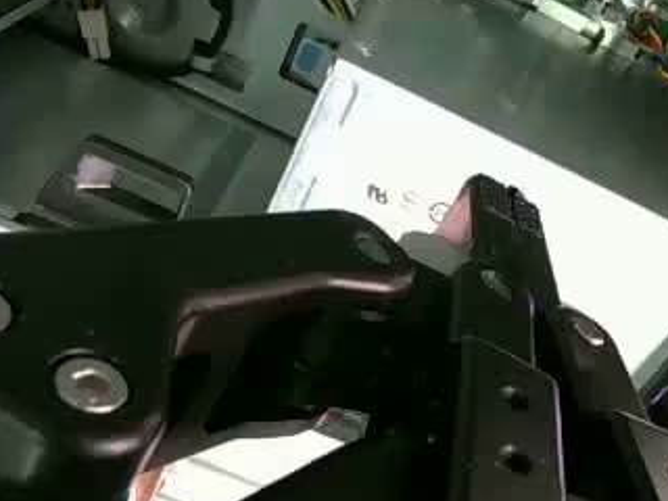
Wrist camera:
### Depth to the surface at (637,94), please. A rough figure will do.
It's about 290 millimetres away.

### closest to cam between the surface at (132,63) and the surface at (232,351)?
The surface at (232,351) is closer.

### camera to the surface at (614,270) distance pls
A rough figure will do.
It's about 215 millimetres away.

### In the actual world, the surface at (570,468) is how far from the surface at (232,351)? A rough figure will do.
About 45 millimetres.

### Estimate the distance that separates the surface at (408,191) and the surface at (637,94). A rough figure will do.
Best guess: 126 millimetres.

